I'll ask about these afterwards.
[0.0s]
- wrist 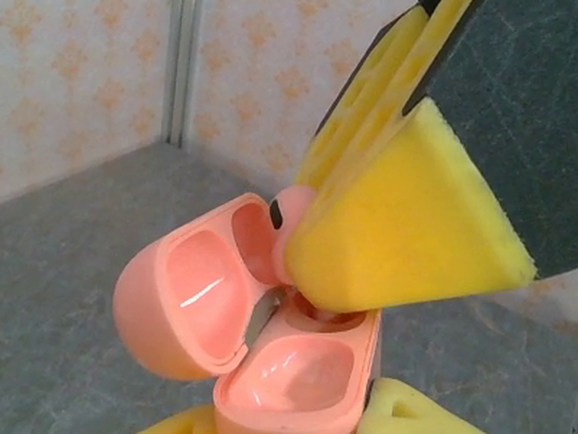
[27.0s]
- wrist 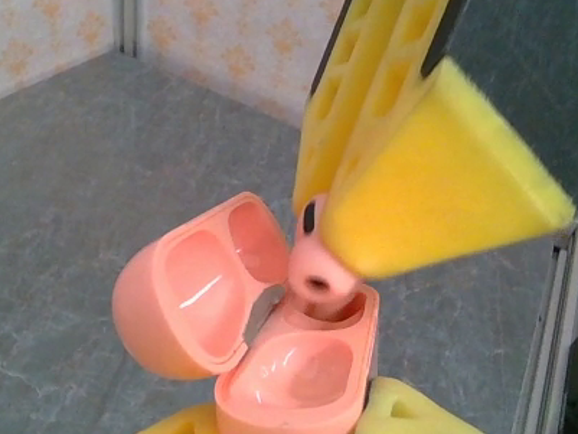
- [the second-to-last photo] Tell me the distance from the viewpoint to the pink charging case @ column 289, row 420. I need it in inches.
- 2.9 in
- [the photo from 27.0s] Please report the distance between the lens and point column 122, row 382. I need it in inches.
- 17.9 in
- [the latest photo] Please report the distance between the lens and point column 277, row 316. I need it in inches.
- 4.1 in
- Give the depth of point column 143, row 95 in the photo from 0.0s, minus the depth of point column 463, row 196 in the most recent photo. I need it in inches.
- 31.8 in
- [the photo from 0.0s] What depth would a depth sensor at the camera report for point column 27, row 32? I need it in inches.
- 26.5 in
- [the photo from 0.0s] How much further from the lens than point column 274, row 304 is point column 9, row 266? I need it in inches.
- 20.4 in
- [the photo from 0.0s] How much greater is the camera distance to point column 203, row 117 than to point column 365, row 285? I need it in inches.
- 33.9 in
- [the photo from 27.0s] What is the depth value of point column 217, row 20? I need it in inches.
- 33.0 in
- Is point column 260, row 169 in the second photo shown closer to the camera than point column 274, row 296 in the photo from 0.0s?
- no
